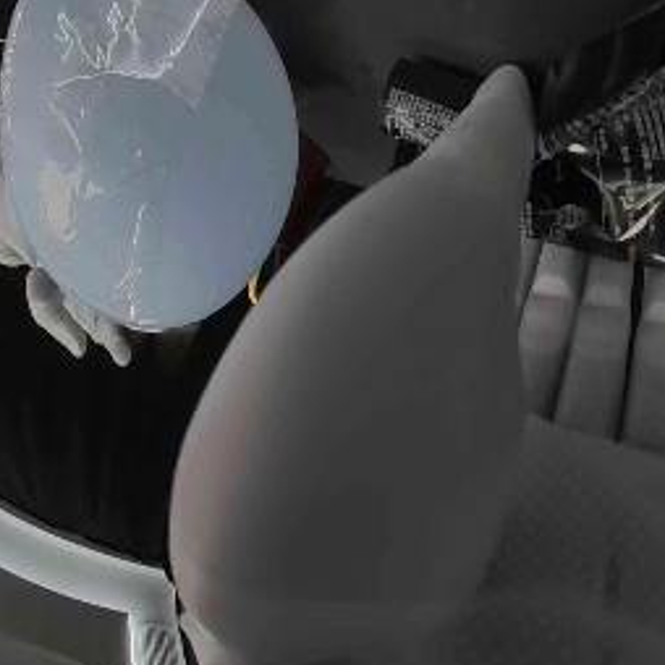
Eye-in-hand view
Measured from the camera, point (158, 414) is 1407 mm away.
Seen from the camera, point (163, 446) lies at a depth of 1457 mm.
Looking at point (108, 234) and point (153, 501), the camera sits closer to point (108, 234).
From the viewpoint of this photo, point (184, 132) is 142 mm away.
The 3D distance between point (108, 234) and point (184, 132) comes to 52 mm.
